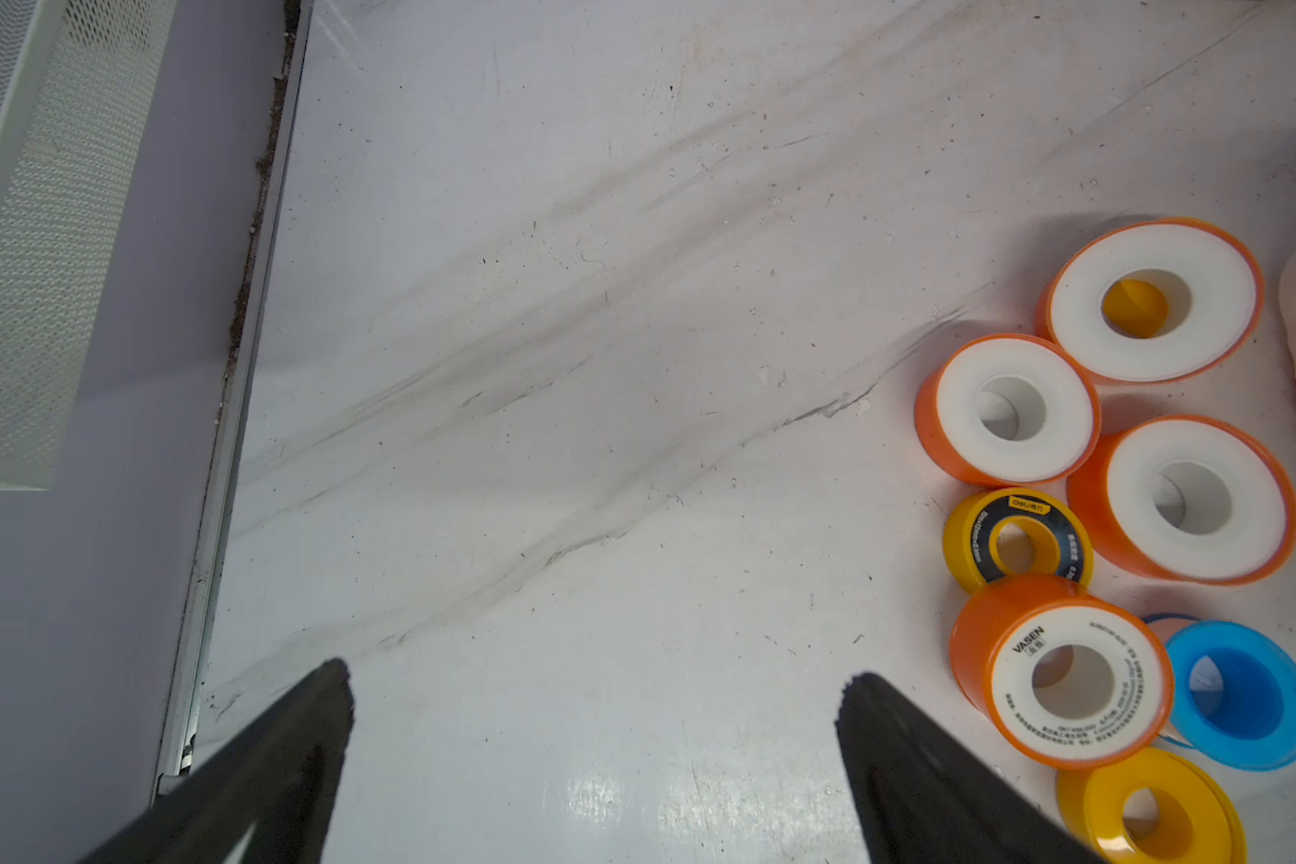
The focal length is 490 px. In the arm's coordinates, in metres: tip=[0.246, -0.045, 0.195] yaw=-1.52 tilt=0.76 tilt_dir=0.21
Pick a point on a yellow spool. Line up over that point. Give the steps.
Yellow spool: at (1186, 835)
Where the gripper would land: (664, 620)
Gap right in the image: about 0.216 m
Gap up in the image: about -0.077 m
Image right, in the arm's axes = (cos(yaw), sin(yaw)) = (cos(-1.52), sin(-1.52)) = (0.051, -0.999)
Image up, in the arm's axes = (-sin(yaw), cos(yaw)) = (0.999, 0.051)
Move = gap right * image right + gap up * image up = 0.216 * (0.051, -0.999) + (-0.077) * (0.999, 0.051) = (-0.066, -0.220) m
Target = tip + move = (0.246, -0.045) + (-0.066, -0.220) = (0.180, -0.265) m
Length of the move = sqrt((-0.066)^2 + (-0.220)^2) = 0.230 m
Lined up to begin with (within 0.02 m)? 0.230 >= 0.02, so no
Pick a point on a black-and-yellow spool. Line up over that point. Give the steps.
Black-and-yellow spool: at (994, 511)
Where the gripper would land: (664, 620)
Gap right in the image: about 0.165 m
Gap up in the image: about 0.050 m
Image right, in the arm's axes = (cos(yaw), sin(yaw)) = (cos(-1.52), sin(-1.52)) = (0.051, -0.999)
Image up, in the arm's axes = (-sin(yaw), cos(yaw)) = (0.999, 0.051)
Move = gap right * image right + gap up * image up = 0.165 * (0.051, -0.999) + 0.050 * (0.999, 0.051) = (0.058, -0.162) m
Target = tip + move = (0.246, -0.045) + (0.058, -0.162) = (0.304, -0.207) m
Length of the move = sqrt(0.058^2 + (-0.162)^2) = 0.172 m
Lined up to begin with (within 0.02 m)? 0.172 >= 0.02, so no
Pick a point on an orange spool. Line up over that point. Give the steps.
Orange spool: at (1062, 667)
Where the gripper would land: (664, 620)
Gap right in the image: about 0.183 m
Gap up in the image: about -0.016 m
Image right, in the arm's axes = (cos(yaw), sin(yaw)) = (cos(-1.52), sin(-1.52)) = (0.051, -0.999)
Image up, in the arm's axes = (-sin(yaw), cos(yaw)) = (0.999, 0.051)
Move = gap right * image right + gap up * image up = 0.183 * (0.051, -0.999) + (-0.016) * (0.999, 0.051) = (-0.007, -0.184) m
Target = tip + move = (0.246, -0.045) + (-0.007, -0.184) = (0.239, -0.229) m
Length of the move = sqrt((-0.007)^2 + (-0.184)^2) = 0.184 m
Lined up to begin with (within 0.02 m)? 0.184 >= 0.02, so no
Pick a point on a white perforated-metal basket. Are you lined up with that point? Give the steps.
White perforated-metal basket: at (44, 70)
Where the gripper would land: (664, 620)
Gap right in the image: about -0.191 m
Gap up in the image: about 0.177 m
Image right, in the arm's axes = (cos(yaw), sin(yaw)) = (cos(-1.52), sin(-1.52)) = (0.051, -0.999)
Image up, in the arm's axes = (-sin(yaw), cos(yaw)) = (0.999, 0.051)
Move = gap right * image right + gap up * image up = -0.191 * (0.051, -0.999) + 0.177 * (0.999, 0.051) = (0.167, 0.200) m
Target = tip + move = (0.246, -0.045) + (0.167, 0.200) = (0.413, 0.155) m
Length of the move = sqrt(0.167^2 + 0.200^2) = 0.261 m
Lined up (within 0.02 m)? 0.261 >= 0.02, so no
